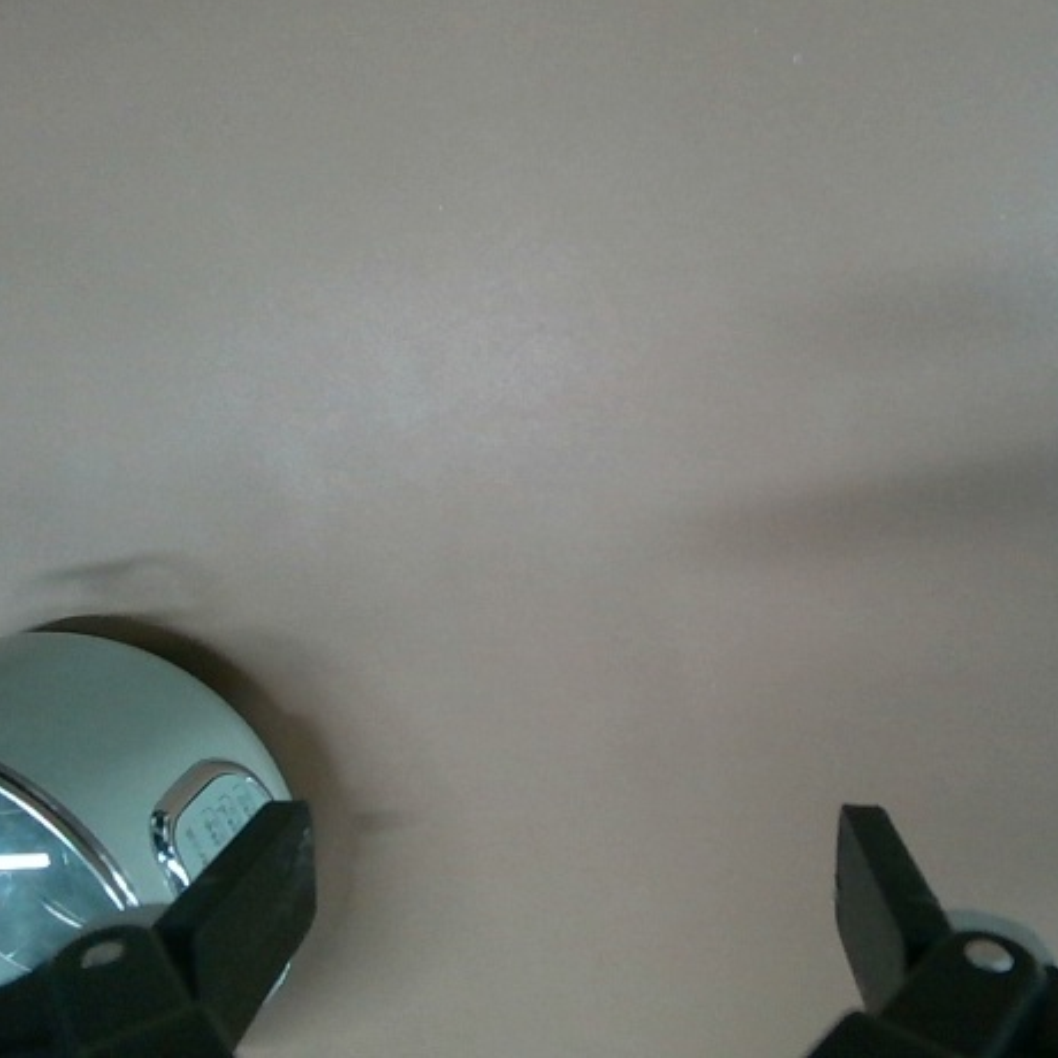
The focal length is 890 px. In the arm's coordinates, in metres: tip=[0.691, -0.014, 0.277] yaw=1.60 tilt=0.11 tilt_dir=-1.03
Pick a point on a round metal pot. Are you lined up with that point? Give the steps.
Round metal pot: at (49, 806)
Spot straight below the gripper: (664, 560)
Offset right in the picture ~ -0.235 m
Offset up in the picture ~ -0.074 m
Picture right, in the arm's axes = (cos(yaw), sin(yaw)) = (cos(1.60), sin(1.60)) = (-0.029, 1.000)
Picture up, in the arm's axes = (-sin(yaw), cos(yaw)) = (-1.000, -0.029)
Move = offset right * picture right + offset up * picture up = -0.235 * (-0.029, 1.000) + (-0.074) * (-1.000, -0.029) = (0.081, -0.233) m
New position = tip + move = (0.691, -0.014) + (0.081, -0.233) = (0.772, -0.247) m
Length of the move = sqrt(0.081**2 + (-0.233)**2) = 0.247 m
Lined up (within 0.02 m)? 0.247 >= 0.02, so no
